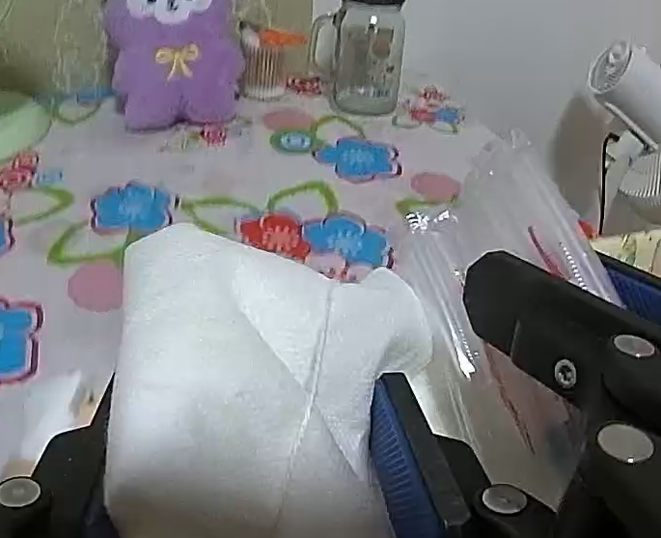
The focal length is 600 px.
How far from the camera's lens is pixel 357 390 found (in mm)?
106

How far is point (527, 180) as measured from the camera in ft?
0.39

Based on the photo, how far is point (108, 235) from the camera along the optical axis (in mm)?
428

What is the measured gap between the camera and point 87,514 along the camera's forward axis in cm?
7.2

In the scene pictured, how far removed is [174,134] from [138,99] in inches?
2.02

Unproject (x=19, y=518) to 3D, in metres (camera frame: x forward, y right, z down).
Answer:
(0.066, -0.040, 0.034)

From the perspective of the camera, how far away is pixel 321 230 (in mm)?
457

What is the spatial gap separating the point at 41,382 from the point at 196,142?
317 millimetres

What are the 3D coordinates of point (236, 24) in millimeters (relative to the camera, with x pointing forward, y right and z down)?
(669, -109, -294)

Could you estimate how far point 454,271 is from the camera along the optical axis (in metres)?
0.12

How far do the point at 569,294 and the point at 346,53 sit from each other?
56.0cm

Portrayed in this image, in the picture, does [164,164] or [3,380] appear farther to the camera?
[164,164]

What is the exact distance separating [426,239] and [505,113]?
807 mm

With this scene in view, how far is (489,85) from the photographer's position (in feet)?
2.72

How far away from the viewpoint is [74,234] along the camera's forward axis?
0.42 m

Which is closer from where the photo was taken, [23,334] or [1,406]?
[1,406]

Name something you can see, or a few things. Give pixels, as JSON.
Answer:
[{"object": "flowered table", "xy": [154, 212]}]

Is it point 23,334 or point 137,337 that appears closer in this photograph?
point 137,337
